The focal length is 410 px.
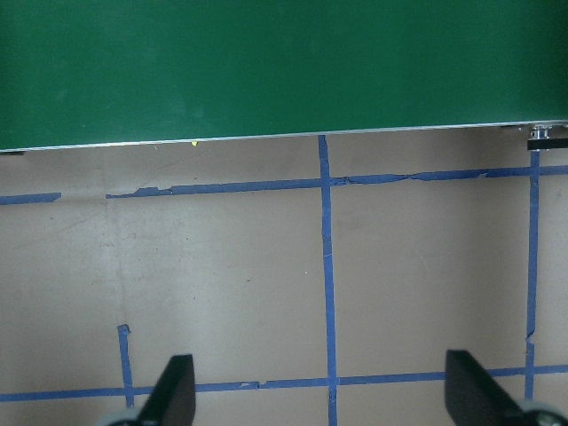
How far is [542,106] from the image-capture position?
389 mm

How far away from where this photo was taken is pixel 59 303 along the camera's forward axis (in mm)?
486

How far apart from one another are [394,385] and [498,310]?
15.4 centimetres

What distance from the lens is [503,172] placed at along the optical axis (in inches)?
18.45

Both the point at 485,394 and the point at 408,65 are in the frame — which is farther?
the point at 408,65

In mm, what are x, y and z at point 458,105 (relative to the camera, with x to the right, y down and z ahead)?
(161, -101, 387)

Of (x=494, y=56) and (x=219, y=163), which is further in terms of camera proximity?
(x=219, y=163)

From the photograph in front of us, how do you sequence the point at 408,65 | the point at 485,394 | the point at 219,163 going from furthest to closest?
the point at 219,163, the point at 408,65, the point at 485,394

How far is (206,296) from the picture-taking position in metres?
0.486

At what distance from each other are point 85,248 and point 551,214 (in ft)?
1.781

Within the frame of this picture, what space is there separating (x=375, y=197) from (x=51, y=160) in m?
0.373

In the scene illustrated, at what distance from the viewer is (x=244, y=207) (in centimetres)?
47.3

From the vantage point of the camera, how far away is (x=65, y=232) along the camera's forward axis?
0.476 m

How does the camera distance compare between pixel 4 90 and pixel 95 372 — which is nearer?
pixel 4 90

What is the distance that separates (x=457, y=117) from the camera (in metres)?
0.388

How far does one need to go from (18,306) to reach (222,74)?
14.53 inches

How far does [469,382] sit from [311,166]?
359mm

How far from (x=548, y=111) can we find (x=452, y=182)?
0.118 metres

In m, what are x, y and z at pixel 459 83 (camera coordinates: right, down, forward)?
(0.162, -0.121, 0.386)

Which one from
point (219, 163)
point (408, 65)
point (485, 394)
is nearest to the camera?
point (485, 394)

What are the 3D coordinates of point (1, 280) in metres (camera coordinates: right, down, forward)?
(-0.338, 0.080, 0.482)

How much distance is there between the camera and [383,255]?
48.0 centimetres

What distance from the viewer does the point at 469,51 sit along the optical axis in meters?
0.383
